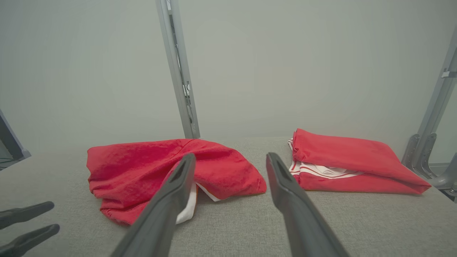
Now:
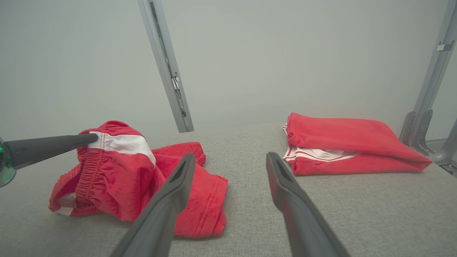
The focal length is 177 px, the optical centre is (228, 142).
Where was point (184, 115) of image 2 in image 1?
[191, 122]
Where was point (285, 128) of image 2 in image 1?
[290, 143]
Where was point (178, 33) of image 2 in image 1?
[193, 45]
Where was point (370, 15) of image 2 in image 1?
[377, 40]
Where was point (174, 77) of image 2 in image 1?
[185, 84]
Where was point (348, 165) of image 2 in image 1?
[350, 184]
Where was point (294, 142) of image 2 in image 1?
[299, 158]
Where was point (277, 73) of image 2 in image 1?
[284, 89]
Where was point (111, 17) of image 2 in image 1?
[131, 26]
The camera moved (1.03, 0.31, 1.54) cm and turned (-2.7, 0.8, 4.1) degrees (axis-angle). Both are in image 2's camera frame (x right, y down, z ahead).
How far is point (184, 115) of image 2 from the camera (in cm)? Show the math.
Match in image 1: (191, 122)
Lens distortion: small
With the camera's turn undone = (191, 122) rotated by (2.7, -0.8, -4.1) degrees = (187, 116)
Parallax in x = 187 - 184 = 3 px, too small to triangulate
Estimated depth ≈ 79.6 cm
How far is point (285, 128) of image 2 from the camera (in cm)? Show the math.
Match in image 1: (290, 143)
Lens distortion: small
With the camera's turn undone = (290, 143) rotated by (2.7, -0.8, -4.1) degrees = (287, 130)
Parallax in x = 287 - 285 = 2 px, too small to triangulate
Estimated depth ≈ 42.5 cm
